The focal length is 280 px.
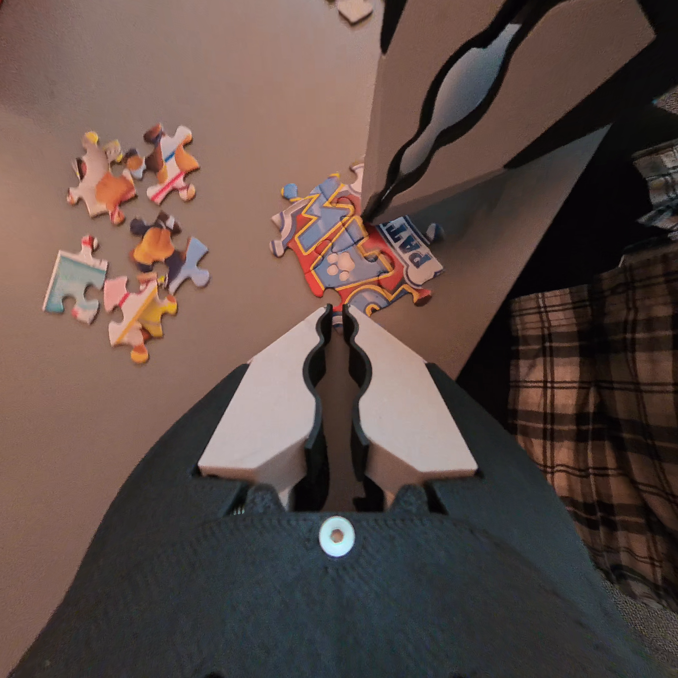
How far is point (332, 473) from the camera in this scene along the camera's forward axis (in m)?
0.152

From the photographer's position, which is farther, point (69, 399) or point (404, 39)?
point (69, 399)

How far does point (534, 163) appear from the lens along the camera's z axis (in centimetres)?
14.8

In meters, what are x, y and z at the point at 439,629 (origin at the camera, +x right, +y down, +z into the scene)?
(0.014, 0.040, 0.040)

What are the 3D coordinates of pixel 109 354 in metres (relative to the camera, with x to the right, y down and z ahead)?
(-0.135, 0.009, 0.167)

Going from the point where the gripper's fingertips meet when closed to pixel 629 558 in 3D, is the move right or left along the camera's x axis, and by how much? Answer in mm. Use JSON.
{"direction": "right", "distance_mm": 237}

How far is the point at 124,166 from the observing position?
171 millimetres

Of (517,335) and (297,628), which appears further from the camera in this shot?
(517,335)

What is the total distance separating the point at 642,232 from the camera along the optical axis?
243 mm

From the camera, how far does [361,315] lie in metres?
0.123

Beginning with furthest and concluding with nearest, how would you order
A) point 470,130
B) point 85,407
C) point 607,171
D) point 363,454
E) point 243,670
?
point 607,171 > point 85,407 > point 470,130 > point 363,454 > point 243,670

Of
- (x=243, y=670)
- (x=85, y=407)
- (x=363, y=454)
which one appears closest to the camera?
(x=243, y=670)

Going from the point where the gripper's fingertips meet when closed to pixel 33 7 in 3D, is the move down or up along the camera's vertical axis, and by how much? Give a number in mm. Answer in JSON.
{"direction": "up", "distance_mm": 195}

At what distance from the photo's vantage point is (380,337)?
0.108 m

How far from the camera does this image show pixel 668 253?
7.34 inches

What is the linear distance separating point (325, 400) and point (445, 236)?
109 millimetres

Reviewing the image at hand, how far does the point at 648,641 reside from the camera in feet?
2.493

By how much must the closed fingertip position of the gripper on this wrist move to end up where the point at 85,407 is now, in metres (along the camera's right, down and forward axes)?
(-0.149, 0.056, 0.015)

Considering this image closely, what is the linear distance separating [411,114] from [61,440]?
0.245 meters

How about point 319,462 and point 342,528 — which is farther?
point 319,462

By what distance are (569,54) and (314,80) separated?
0.132 metres

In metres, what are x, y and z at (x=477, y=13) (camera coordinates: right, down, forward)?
(0.039, -0.092, 0.080)

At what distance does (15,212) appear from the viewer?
17.7 cm

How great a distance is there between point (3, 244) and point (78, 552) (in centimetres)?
19.1

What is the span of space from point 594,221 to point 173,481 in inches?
14.08

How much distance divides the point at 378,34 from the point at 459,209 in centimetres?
11.0

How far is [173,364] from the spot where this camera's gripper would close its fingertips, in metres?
0.100
